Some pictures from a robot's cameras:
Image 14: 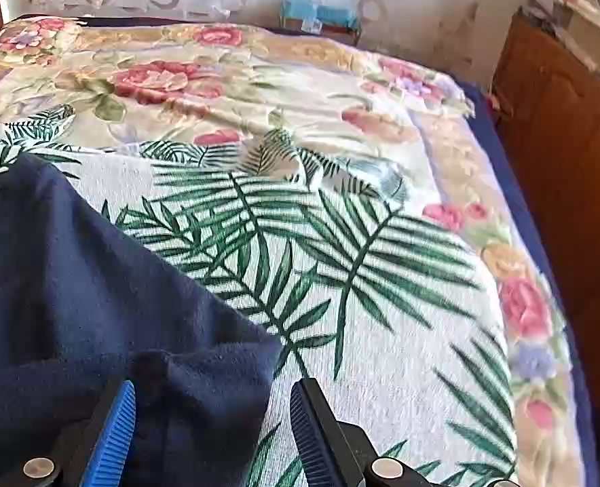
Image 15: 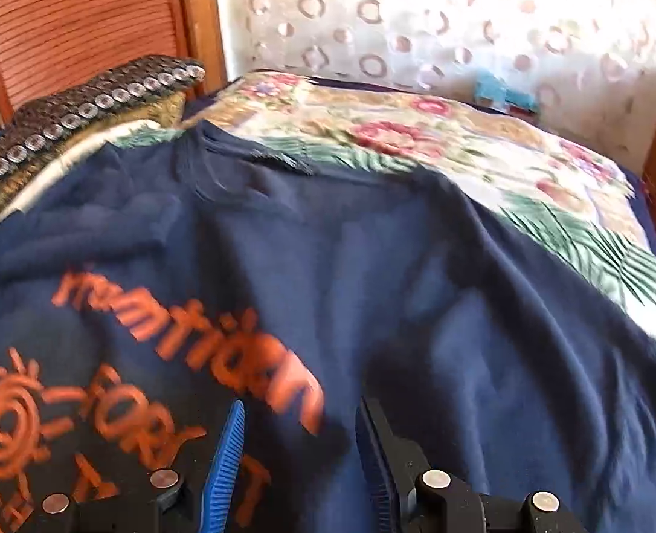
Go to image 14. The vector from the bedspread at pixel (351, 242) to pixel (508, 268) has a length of 530 mm.
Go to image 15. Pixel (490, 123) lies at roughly 1076 mm from the camera.
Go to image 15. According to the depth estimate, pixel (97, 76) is 354 mm from the camera.
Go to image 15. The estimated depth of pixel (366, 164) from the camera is 281 mm.
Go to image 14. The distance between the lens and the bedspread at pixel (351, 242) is 192 mm.
